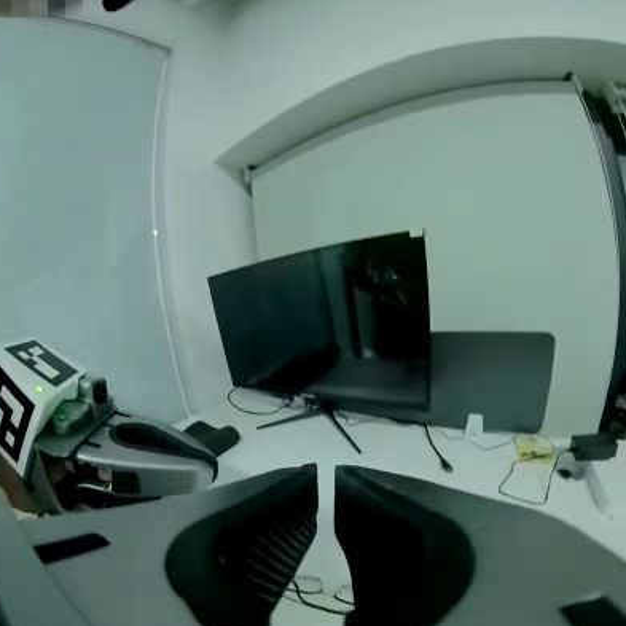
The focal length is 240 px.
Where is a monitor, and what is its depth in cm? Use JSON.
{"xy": [332, 324], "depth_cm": 55.8}
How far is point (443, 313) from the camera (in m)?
0.718
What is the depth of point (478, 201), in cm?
58.1
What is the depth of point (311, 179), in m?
0.845
